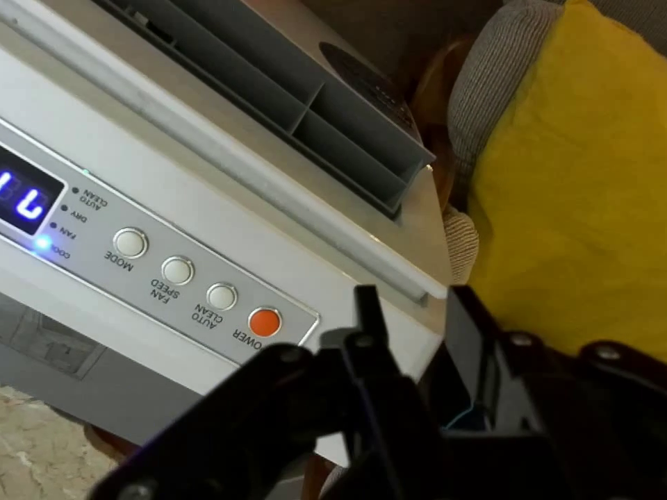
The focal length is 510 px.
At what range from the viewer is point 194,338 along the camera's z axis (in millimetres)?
262

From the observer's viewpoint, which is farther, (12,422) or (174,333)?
(12,422)

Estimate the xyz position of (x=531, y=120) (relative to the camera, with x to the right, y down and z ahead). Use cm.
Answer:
(20.0, -13.1, 51.9)

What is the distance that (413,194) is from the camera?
1.159 feet

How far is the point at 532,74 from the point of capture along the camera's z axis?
0.509 m

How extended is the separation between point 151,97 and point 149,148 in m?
0.024

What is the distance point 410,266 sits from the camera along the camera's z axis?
10.98 inches

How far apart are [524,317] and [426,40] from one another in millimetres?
588

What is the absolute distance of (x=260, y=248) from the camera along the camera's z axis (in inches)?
9.99

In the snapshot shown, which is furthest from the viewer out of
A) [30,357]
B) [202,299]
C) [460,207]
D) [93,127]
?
[460,207]

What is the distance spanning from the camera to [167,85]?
233mm

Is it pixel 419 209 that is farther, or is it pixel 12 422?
pixel 12 422

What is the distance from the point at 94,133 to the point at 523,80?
1.453 ft

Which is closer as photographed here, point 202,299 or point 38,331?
point 202,299

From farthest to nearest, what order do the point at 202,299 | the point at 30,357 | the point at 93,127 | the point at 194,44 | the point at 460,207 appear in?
the point at 460,207, the point at 30,357, the point at 194,44, the point at 202,299, the point at 93,127

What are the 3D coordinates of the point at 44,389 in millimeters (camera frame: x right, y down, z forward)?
(-187, 90, 324)

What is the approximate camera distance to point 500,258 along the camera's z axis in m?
0.586

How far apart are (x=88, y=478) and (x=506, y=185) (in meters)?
0.653

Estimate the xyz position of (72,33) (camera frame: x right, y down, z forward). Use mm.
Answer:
(-112, -93, 217)

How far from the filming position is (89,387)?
1.045ft

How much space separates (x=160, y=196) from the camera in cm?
23.7

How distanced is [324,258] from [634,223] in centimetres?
40.7
